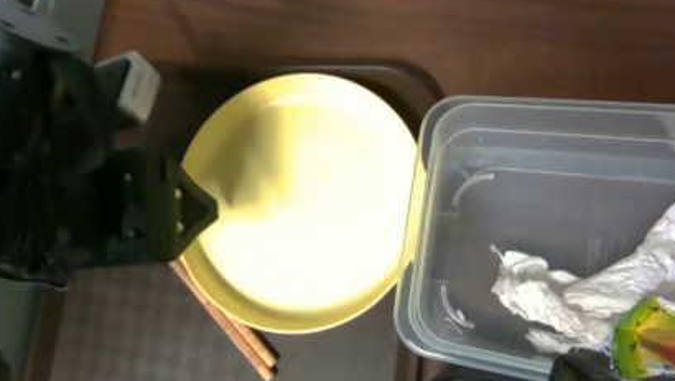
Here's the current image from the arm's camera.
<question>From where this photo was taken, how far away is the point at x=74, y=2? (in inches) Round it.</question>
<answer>Approximately 17 inches.</answer>
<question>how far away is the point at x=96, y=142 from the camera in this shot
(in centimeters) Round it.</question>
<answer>It's 25 centimeters away.</answer>
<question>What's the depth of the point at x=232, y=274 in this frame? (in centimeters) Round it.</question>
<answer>About 39 centimeters from the camera.</answer>
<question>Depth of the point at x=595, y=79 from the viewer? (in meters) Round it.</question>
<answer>It's roughly 0.37 meters from the lens.</answer>
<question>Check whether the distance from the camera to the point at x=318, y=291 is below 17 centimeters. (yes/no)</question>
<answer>No.</answer>
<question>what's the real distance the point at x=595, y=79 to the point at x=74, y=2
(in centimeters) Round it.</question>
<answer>Around 41 centimeters.</answer>
